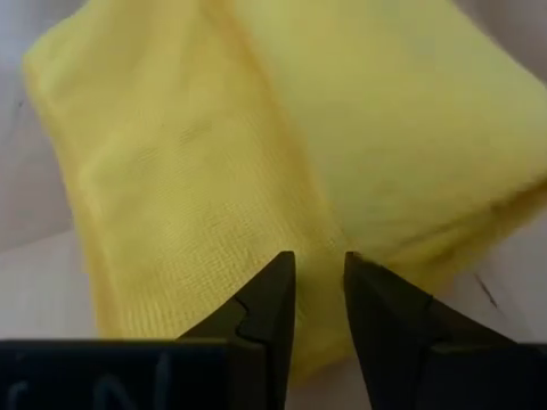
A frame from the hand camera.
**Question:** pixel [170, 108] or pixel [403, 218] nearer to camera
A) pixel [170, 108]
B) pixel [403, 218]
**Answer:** B

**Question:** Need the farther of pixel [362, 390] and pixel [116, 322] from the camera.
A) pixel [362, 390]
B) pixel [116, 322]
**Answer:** B

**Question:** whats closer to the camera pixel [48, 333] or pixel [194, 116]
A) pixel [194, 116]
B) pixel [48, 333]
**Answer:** B

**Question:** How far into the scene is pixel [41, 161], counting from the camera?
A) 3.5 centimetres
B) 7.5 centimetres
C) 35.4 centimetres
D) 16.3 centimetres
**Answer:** D

